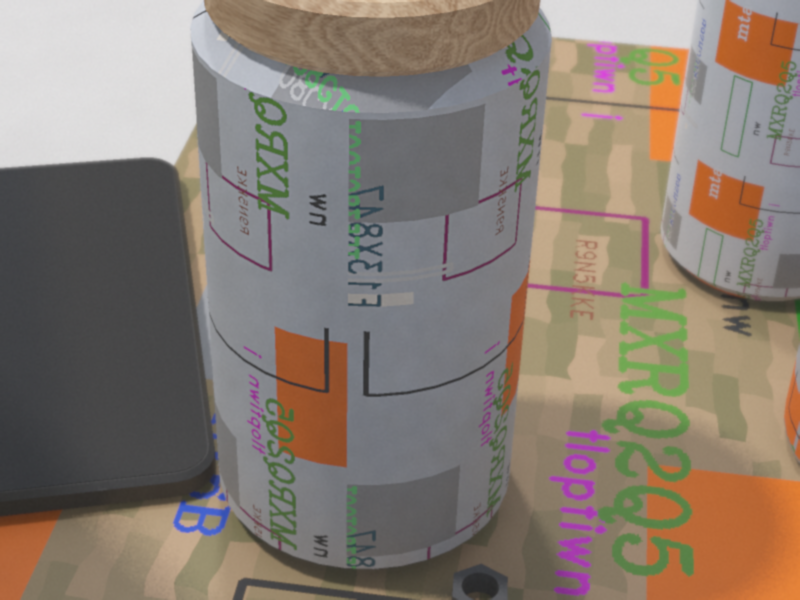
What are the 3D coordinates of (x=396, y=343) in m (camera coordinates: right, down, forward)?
(-0.001, 0.009, 0.304)

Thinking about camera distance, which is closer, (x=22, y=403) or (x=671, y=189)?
(x=22, y=403)

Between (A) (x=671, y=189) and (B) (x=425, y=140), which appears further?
(A) (x=671, y=189)

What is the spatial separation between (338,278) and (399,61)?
49 millimetres

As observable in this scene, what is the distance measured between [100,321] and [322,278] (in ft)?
0.459

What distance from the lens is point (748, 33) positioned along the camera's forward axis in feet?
1.295

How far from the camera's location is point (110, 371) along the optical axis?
0.397m

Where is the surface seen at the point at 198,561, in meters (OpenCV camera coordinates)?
(-0.049, 0.064, 0.352)

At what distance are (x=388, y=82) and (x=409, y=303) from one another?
50 millimetres

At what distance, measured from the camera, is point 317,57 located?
26.8 cm

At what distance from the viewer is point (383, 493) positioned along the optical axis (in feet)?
1.080

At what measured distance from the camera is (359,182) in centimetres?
27.9

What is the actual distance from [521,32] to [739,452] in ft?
0.517

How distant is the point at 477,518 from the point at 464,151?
0.108 m

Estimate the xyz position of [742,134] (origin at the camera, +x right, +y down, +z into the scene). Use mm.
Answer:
(98, -47, 411)

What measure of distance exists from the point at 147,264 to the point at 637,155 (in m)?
0.183

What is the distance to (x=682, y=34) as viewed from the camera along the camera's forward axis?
59.6 cm

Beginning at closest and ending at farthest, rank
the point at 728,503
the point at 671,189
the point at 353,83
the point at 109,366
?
1. the point at 353,83
2. the point at 728,503
3. the point at 109,366
4. the point at 671,189

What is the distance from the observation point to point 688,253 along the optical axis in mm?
445

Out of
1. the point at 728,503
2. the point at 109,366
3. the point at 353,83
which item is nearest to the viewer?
the point at 353,83

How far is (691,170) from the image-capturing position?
0.432 metres

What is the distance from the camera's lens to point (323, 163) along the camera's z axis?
0.912 ft
